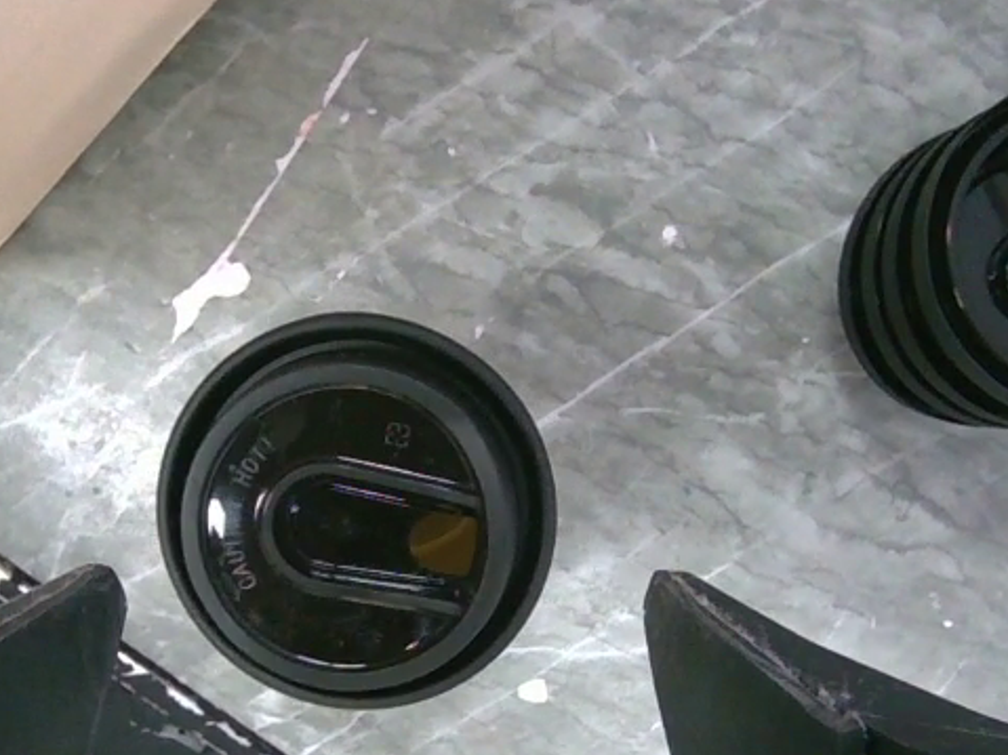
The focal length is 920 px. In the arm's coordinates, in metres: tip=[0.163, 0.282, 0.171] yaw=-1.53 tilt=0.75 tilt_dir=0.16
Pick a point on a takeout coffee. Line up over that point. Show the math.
Takeout coffee: at (356, 507)
Spot straight below the gripper: (415, 532)
Offset right in the image ≈ -0.013 m
Offset up in the image ≈ 0.006 m
Image right, in the arm's axes = (cos(yaw), sin(yaw)) = (cos(-1.53), sin(-1.53)) = (0.041, -0.999)
Image up, in the arm's axes = (-sin(yaw), cos(yaw)) = (0.999, 0.041)
Move = offset right · image right + offset up · image up = -0.013 · (0.041, -0.999) + 0.006 · (0.999, 0.041) = (0.005, 0.013) m
New position = tip + move = (0.163, 0.282) + (0.005, 0.013) = (0.168, 0.295) m
Length of the move = √(0.005² + 0.013²) = 0.014 m
Lined up already (within 0.02 m)? 0.014 < 0.02, so yes
